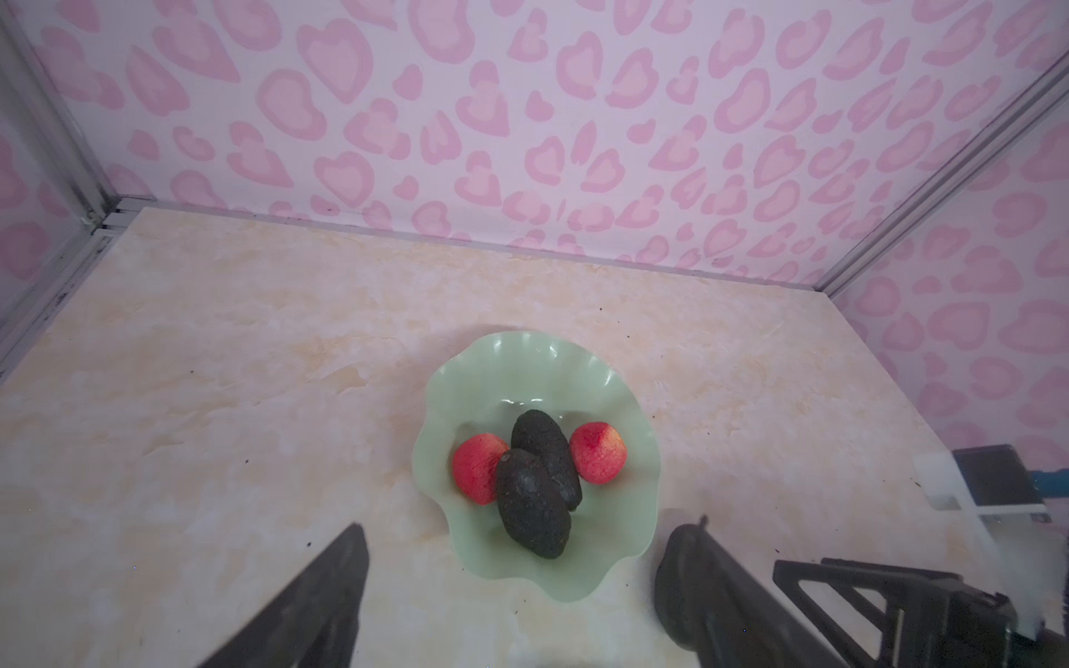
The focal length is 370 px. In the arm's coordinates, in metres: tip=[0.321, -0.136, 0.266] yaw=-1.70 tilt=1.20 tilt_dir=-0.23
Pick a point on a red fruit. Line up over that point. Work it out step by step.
Red fruit: pixel (480, 451)
Spot straight below the gripper: (431, 641)
Offset right in the picture ≈ 0.019 m
Offset up in the picture ≈ 0.117 m
Picture right, in the arm's axes = (cos(yaw), sin(yaw)) = (cos(-1.70), sin(-1.70)) = (-0.129, -0.992)
Picture up, in the arm's axes = (-sin(yaw), cos(yaw)) = (0.992, -0.129)
Move = offset right × picture right + offset up × picture up = 0.019 × (-0.129, -0.992) + 0.117 × (0.992, -0.129) = (0.114, -0.034) m
New position = tip + move = (0.321, -0.136) + (0.114, -0.034) = (0.435, -0.170) m
Length of the move = √(0.114² + (-0.034)²) = 0.119 m
Already lined up (within 0.02 m)? 0.119 ≥ 0.02, so no
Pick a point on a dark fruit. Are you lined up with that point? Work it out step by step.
Dark fruit: pixel (532, 509)
Spot straight below the gripper: (431, 641)
Offset right in the picture ≈ 0.058 m
Offset up in the picture ≈ 0.070 m
Picture right, in the arm's axes = (cos(yaw), sin(yaw)) = (cos(-1.70), sin(-1.70)) = (-0.129, -0.992)
Picture up, in the arm's axes = (-sin(yaw), cos(yaw)) = (0.992, -0.129)
Move = offset right × picture right + offset up × picture up = 0.058 × (-0.129, -0.992) + 0.070 × (0.992, -0.129) = (0.062, -0.067) m
New position = tip + move = (0.321, -0.136) + (0.062, -0.067) = (0.383, -0.203) m
Length of the move = √(0.062² + (-0.067)²) = 0.091 m
Lined up (within 0.02 m)? 0.091 ≥ 0.02, so no
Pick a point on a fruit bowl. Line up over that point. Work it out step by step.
Fruit bowl: pixel (518, 372)
Spot straight below the gripper: (431, 641)
Offset right in the picture ≈ 0.057 m
Offset up in the picture ≈ 0.214 m
Picture right, in the arm's axes = (cos(yaw), sin(yaw)) = (cos(-1.70), sin(-1.70)) = (-0.129, -0.992)
Picture up, in the arm's axes = (-sin(yaw), cos(yaw)) = (0.992, -0.129)
Move = offset right × picture right + offset up × picture up = 0.057 × (-0.129, -0.992) + 0.214 × (0.992, -0.129) = (0.205, -0.084) m
New position = tip + move = (0.321, -0.136) + (0.205, -0.084) = (0.526, -0.220) m
Length of the move = √(0.205² + (-0.084)²) = 0.222 m
Already lined up (within 0.02 m)? 0.222 ≥ 0.02, so no
